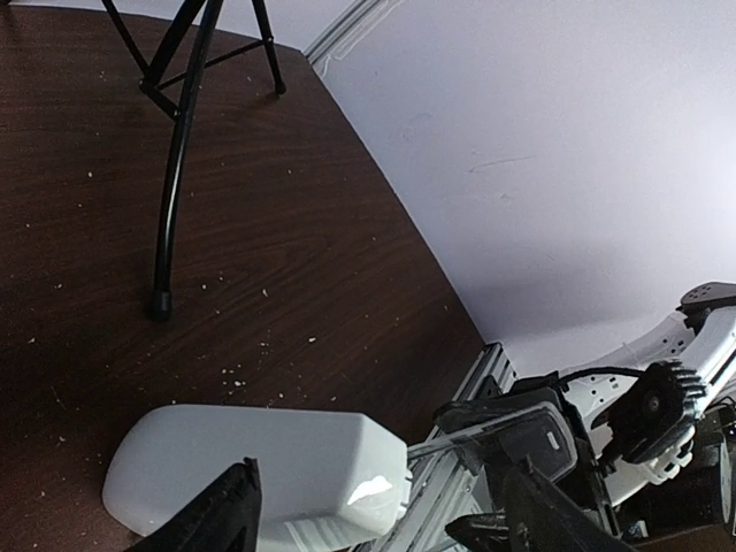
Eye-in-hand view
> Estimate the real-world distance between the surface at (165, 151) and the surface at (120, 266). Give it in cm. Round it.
15 cm.
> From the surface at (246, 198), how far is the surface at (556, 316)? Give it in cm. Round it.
57 cm.
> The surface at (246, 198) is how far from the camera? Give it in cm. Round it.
41 cm.
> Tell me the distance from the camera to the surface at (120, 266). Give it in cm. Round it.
27 cm.
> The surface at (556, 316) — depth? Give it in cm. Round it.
68 cm.
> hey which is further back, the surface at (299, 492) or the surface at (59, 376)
The surface at (59, 376).
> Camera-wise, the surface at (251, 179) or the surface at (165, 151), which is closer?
The surface at (165, 151).
